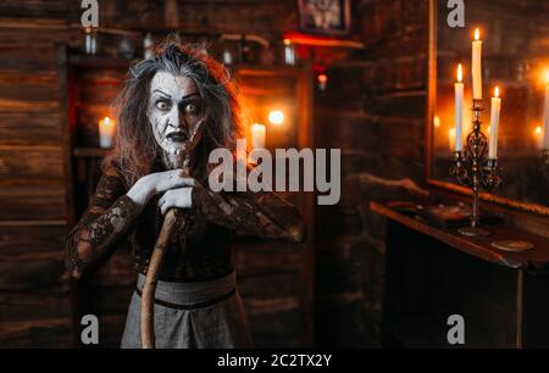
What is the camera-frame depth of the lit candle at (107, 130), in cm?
250.8
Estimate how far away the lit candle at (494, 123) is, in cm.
159.5
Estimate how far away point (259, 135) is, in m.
1.729
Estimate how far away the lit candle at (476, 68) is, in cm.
160.3
